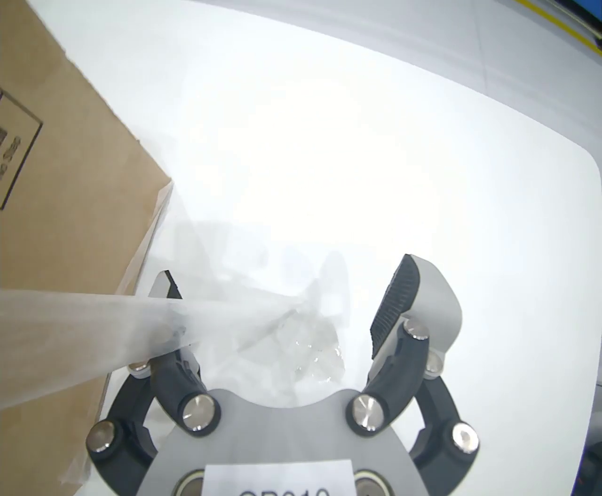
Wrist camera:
Q1. is pixel <384, 395> behind the crumpled wad at pixel <312, 348> depth-wise
True or false?
A1. false

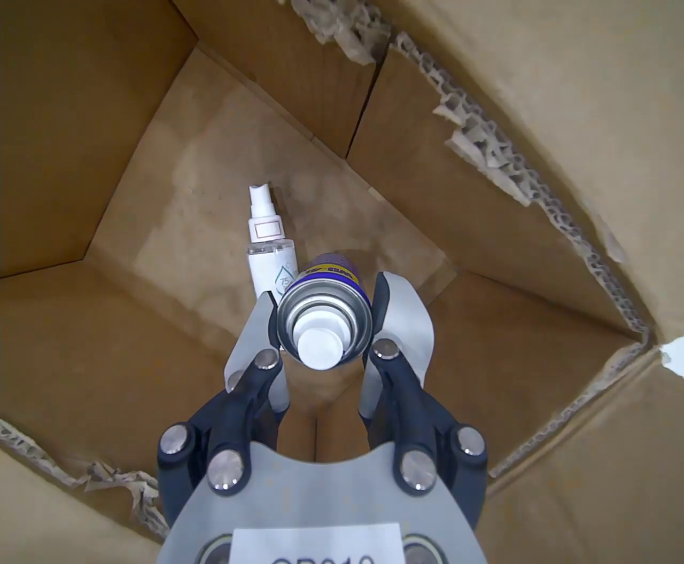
Q2. is pixel <407, 53> behind pixel <537, 360> depth-wise
True or false?
A2. false

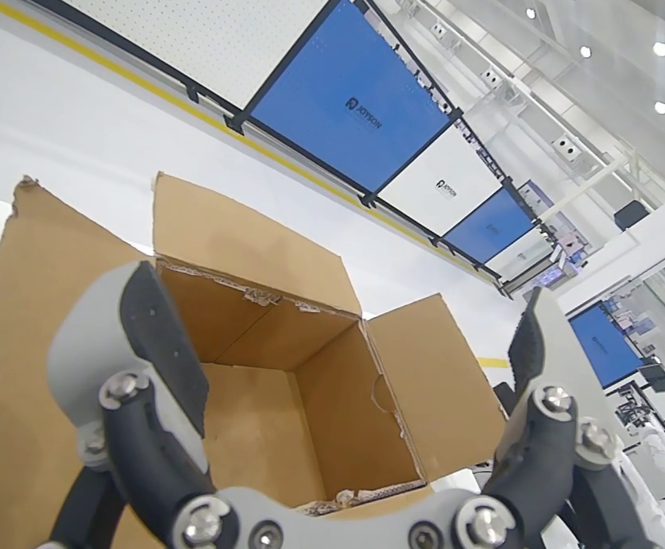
Q3. is the blue wall panel at pixel <362, 115> behind pixel <220, 358> depth-wise
True or false?
A3. true

